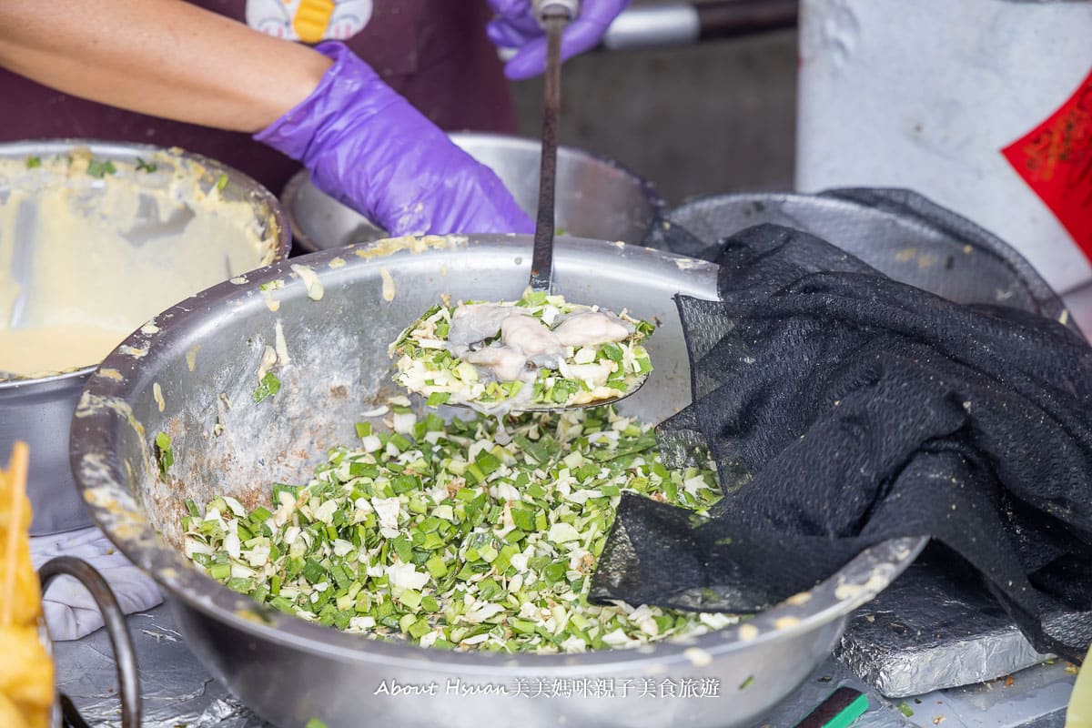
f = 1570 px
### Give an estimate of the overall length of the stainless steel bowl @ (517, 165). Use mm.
243 millimeters

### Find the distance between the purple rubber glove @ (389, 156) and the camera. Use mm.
939 millimeters

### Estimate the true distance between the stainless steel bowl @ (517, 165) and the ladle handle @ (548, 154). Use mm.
240 millimeters

